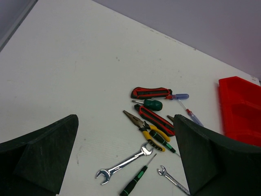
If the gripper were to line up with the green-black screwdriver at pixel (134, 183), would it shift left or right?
right
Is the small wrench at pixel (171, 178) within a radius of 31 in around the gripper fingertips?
Yes
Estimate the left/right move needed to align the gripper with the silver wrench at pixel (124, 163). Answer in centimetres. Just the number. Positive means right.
-1.3
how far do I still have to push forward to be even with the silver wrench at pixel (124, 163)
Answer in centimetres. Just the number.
4.9
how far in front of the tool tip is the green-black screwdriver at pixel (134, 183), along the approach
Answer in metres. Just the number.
0.006
